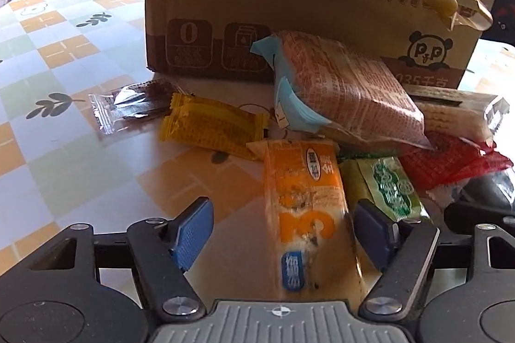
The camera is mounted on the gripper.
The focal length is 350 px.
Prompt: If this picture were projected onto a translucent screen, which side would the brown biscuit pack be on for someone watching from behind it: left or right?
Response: Left

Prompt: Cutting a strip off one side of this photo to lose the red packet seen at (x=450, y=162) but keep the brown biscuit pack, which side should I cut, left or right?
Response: Right

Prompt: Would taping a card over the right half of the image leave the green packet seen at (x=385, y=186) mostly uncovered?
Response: No

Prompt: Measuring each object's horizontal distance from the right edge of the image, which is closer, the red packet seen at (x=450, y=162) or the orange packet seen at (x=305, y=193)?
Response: The red packet

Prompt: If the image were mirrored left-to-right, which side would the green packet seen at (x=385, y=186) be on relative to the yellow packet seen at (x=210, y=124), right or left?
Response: Left

